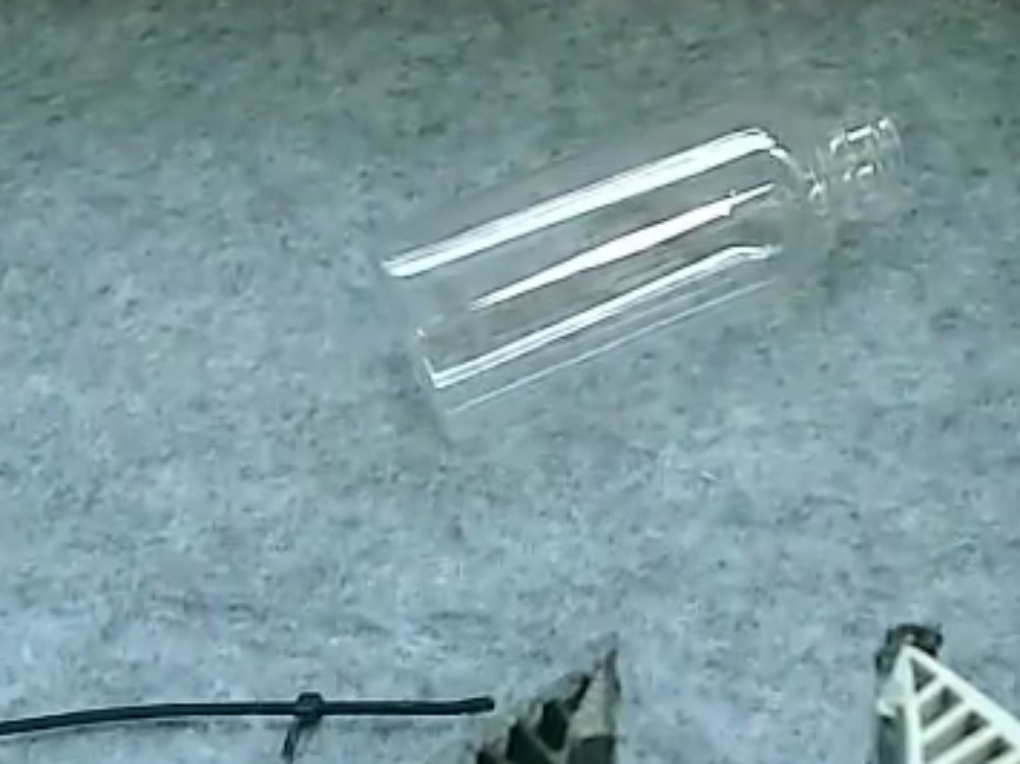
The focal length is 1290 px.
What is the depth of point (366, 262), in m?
0.30
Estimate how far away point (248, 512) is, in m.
0.26
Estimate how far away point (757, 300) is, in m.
0.28
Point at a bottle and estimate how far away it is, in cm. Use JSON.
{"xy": [561, 265], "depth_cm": 29.1}
